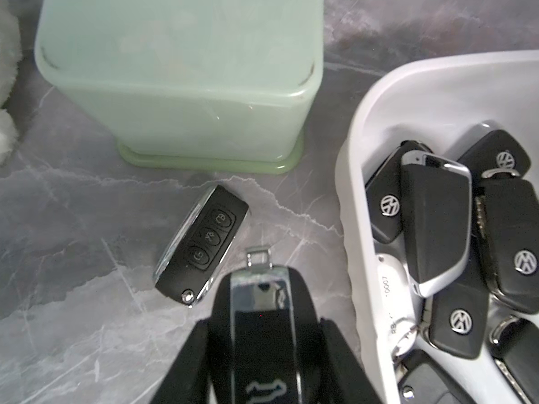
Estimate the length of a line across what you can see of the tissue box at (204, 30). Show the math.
True size ≈ 10.2 cm
Edges: (39, 29), (323, 32)
Apparent size = sqrt((323 - 39)^2 + (32 - 29)^2) = 284 px
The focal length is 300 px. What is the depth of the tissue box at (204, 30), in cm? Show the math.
Distance from the camera = focal length * true size / apparent size = 300 * 10.2 / 284 = 10.8 cm
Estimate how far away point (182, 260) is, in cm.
17.2
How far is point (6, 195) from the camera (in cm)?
18.9
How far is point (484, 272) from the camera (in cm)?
18.2
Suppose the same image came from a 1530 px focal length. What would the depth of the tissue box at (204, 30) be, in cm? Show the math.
Distance from the camera = focal length * true size / apparent size = 1530 * 10.2 / 284 = 55.0 cm
